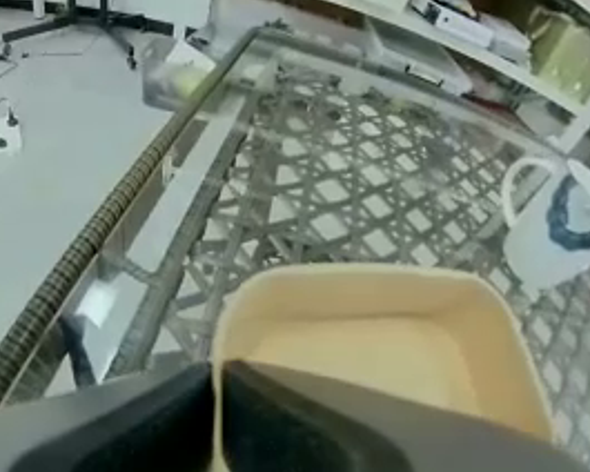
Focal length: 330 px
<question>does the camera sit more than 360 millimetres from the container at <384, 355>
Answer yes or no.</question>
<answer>No</answer>
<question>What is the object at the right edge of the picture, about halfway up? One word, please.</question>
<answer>Mug</answer>
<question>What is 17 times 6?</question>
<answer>It's 102.</answer>
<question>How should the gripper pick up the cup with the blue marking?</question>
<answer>Grasp it gently by the handle or around its body, keeping it upright.</answer>
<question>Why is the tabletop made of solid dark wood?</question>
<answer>It isn't; it's clear glass over a woven lattice.</answer>
